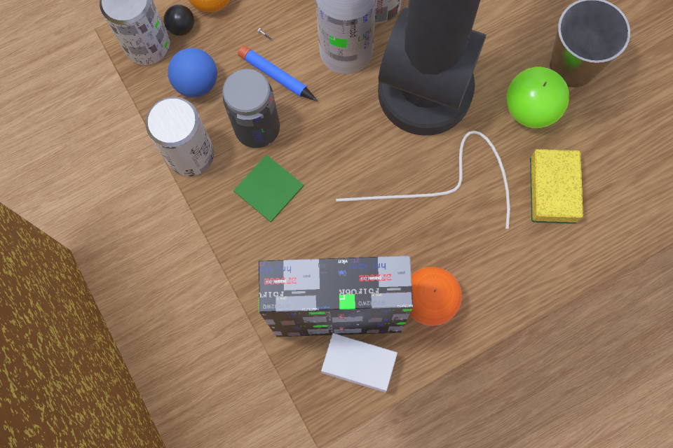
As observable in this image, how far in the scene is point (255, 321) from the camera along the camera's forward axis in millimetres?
1041

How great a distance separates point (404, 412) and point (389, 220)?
0.801 m

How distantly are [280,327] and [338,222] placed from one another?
0.189 meters

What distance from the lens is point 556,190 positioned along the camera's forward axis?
1.046m

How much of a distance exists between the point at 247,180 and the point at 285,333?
220mm

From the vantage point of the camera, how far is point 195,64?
41.97 inches

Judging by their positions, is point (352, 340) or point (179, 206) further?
point (179, 206)

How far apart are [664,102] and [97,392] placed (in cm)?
105.4

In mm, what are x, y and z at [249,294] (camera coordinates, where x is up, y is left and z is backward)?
(-92, 114, -1051)

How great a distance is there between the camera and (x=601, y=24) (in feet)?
3.521

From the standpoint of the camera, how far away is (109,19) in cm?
102.6

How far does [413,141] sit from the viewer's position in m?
1.102

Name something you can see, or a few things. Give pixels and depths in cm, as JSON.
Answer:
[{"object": "ball", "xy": [192, 72], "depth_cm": 106.5}]

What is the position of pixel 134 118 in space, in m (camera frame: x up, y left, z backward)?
(0.255, 0.487, -1.945)

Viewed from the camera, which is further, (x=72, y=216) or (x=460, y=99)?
(x=72, y=216)

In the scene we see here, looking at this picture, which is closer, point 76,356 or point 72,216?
point 76,356

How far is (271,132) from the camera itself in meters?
1.070

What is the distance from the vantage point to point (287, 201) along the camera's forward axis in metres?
1.077
